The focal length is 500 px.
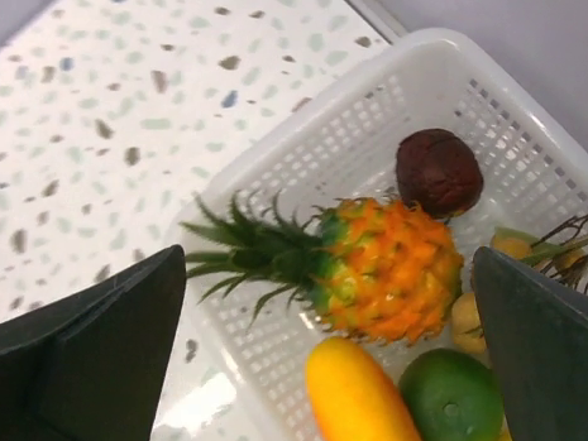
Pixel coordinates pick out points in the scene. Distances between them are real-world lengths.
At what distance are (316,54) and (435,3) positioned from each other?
121 mm

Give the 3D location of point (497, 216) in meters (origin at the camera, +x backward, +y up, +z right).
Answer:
(-0.391, 0.003, 0.165)

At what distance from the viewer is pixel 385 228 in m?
0.314

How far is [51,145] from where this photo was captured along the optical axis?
1.690 ft

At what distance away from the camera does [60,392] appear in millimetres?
86

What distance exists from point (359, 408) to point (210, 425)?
6.84 inches

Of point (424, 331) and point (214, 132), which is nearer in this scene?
point (424, 331)

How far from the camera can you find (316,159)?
37.1cm

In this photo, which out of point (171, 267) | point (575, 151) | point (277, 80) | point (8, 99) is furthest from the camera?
point (8, 99)

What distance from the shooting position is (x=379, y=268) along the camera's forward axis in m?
0.304

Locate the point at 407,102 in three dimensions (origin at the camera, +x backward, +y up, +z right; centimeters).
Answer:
(-36.9, 8.9, 8.6)

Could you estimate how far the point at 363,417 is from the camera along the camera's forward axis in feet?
0.999

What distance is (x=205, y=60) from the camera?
0.489m

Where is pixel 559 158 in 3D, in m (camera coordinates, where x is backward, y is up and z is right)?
(-0.301, 0.039, 0.168)

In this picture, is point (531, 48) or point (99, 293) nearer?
point (99, 293)

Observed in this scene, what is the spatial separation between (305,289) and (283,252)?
32mm

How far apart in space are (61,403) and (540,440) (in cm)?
9.1

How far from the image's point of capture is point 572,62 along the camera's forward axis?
28.8 cm

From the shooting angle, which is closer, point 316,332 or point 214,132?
point 316,332

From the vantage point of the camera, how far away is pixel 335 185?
0.407 meters

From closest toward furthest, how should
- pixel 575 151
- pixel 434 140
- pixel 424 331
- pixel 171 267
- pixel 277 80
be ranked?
pixel 171 267 < pixel 575 151 < pixel 424 331 < pixel 434 140 < pixel 277 80

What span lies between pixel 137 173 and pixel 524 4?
1.186ft

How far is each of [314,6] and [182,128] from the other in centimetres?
17.2
